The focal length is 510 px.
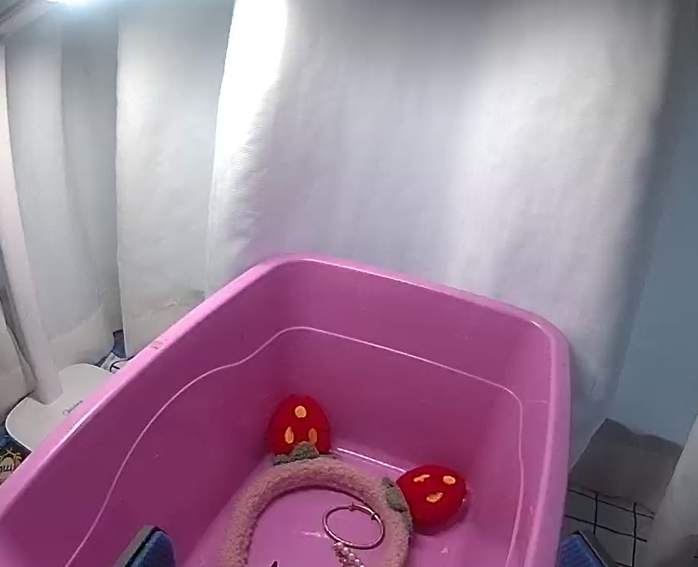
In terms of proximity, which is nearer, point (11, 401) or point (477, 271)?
point (477, 271)

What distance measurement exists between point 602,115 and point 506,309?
0.17m

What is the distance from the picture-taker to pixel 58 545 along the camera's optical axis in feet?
0.71

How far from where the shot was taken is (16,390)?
46.2 cm

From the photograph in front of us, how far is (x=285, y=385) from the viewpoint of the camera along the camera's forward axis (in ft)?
1.51

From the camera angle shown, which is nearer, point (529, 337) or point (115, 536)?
point (115, 536)

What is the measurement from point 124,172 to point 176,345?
9.41 inches

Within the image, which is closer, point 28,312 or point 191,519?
point 191,519

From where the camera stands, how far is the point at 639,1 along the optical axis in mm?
233

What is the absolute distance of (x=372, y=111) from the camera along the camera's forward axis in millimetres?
398

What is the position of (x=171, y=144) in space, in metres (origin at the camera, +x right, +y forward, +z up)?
(-0.178, 0.478, 0.147)

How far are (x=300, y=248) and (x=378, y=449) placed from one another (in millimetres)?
203

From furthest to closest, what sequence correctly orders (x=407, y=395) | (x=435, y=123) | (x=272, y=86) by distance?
(x=407, y=395) > (x=435, y=123) > (x=272, y=86)

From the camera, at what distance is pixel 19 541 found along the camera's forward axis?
0.19 m

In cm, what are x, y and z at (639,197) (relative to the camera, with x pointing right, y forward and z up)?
(18.1, 28.1, 6.3)

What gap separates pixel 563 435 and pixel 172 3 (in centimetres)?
45.7

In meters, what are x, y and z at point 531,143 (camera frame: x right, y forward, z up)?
(0.125, 0.330, 0.103)

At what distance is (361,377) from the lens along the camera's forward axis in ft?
1.46

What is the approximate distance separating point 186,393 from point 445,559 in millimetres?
252

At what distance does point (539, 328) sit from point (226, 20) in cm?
37.6

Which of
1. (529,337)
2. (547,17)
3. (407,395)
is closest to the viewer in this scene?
(547,17)

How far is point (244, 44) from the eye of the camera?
32.8cm

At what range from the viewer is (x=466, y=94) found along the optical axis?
0.38m
